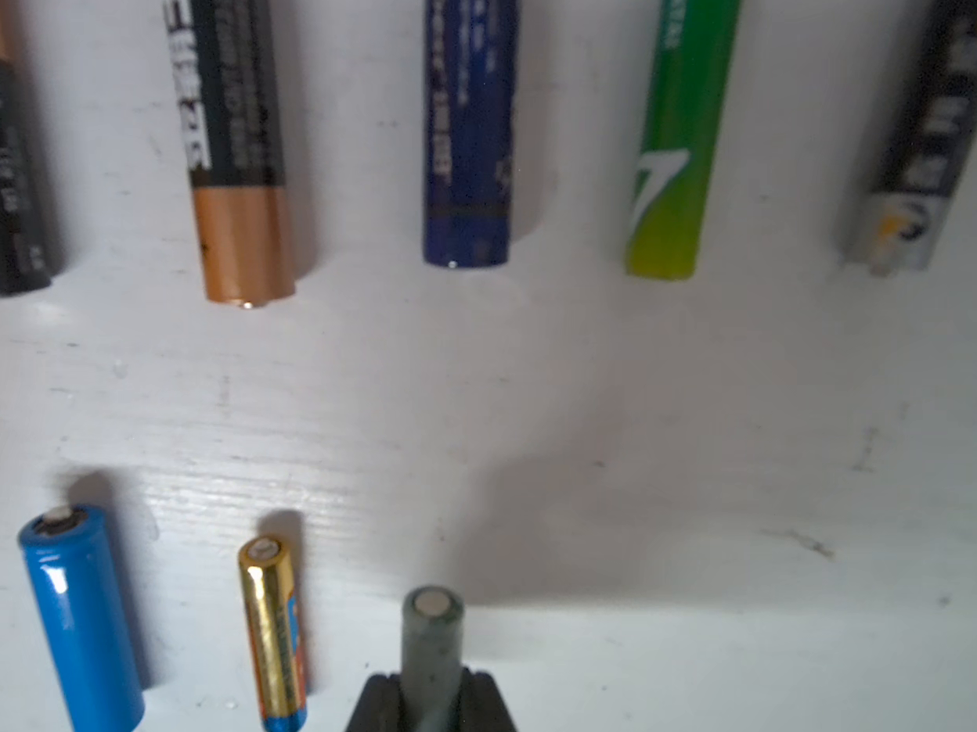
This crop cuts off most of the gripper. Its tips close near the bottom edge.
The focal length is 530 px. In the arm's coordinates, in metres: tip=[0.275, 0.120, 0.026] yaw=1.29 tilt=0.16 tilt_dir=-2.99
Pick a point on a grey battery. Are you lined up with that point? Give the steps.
Grey battery: pixel (429, 641)
Where the gripper would land: (422, 700)
Gap right in the picture: about 0.002 m
Gap up in the picture: about 0.018 m
Picture right, in the arm's axes = (cos(yaw), sin(yaw)) = (cos(1.29), sin(1.29)) = (0.277, 0.961)
Picture up, in the arm's axes = (-sin(yaw), cos(yaw)) = (-0.961, 0.277)
Move = gap right * picture right + gap up * picture up = 0.002 * (0.277, 0.961) + 0.018 * (-0.961, 0.277) = (-0.017, 0.007) m
New position = tip + move = (0.275, 0.120) + (-0.017, 0.007) = (0.258, 0.127) m
Distance to move = sqrt((-0.017)^2 + 0.007^2) = 0.018 m
Lined up (within 0.02 m)? 0.018 < 0.02, so yes
